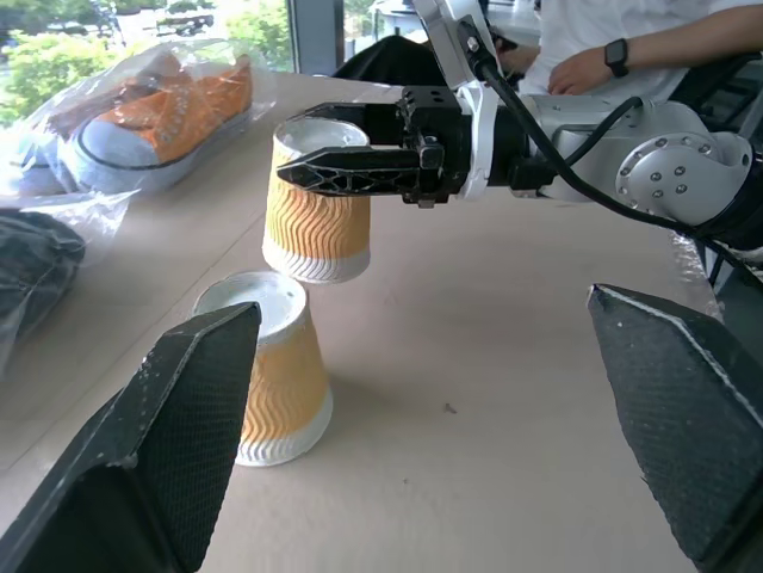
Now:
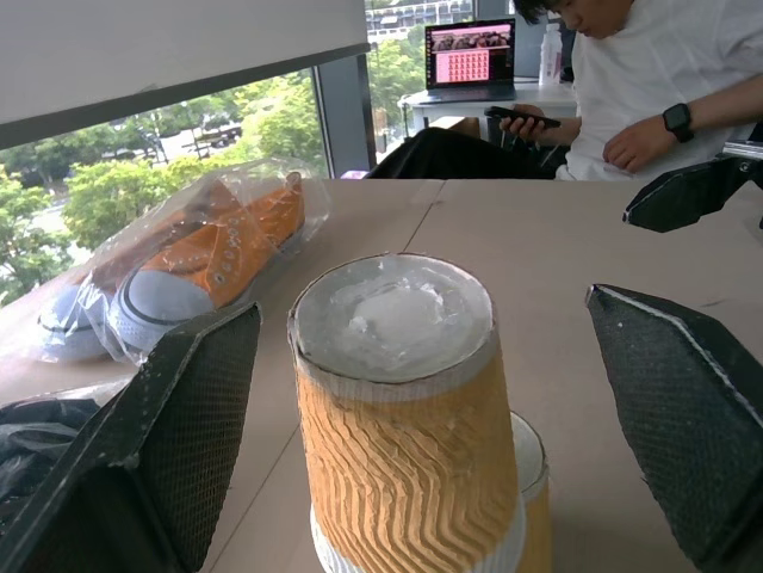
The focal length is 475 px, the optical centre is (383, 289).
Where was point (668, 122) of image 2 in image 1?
[608, 56]
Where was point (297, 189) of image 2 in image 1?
[245, 71]
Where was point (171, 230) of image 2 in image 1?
[122, 89]
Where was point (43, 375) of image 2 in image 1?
[6, 201]
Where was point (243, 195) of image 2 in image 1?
[193, 69]
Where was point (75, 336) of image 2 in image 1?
[33, 171]
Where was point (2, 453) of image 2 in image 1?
out of view
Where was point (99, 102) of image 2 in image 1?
out of view
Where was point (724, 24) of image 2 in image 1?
out of view
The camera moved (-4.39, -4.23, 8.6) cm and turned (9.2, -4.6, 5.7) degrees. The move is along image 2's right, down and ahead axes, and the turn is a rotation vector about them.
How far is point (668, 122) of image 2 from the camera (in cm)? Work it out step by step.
Match in image 1: (608, 56)
Lens distortion: small
Corrected for the turn = (608, 56) rotated by (-9.2, 4.6, -5.7) degrees = (619, 116)
Disparity in x = 619 − 668 = -49 px
Pixels from centre = 619 − 383 = 236 px
Depth = (focal length × move right − pixels from centre × move ahead) / disparity = (475 × (-4.39) − 236 × 8.6) / (-49) = (-2085.25 − 2029.6) / (-49) = -4114.85 / (-49) = 84.0 cm
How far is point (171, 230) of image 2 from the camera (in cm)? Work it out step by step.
Match in image 1: (122, 89)
Lens distortion: small
Corrected for the turn = (122, 89) rotated by (-9.2, 4.6, -5.7) degrees = (167, 202)
Disparity in y = 202 − 230 = -28 px
Pixels from centre = 202 − 289 = -87 px
Depth = (focal length × move down − pixels from centre × move ahead) / disparity = (475 × (-4.23) − (-87) × 8.6) / (-28) = (-2009.25 − (-748.2)) / (-28) = -1261.05 / (-28) = 45.0 cm
